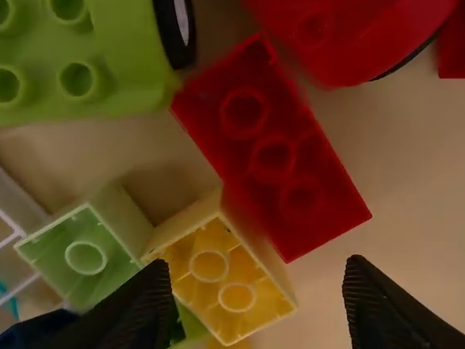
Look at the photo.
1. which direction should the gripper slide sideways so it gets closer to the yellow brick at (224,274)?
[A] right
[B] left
B
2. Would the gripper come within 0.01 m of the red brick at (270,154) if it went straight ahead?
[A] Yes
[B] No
B
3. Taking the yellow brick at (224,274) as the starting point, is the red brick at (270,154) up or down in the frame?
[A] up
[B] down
A
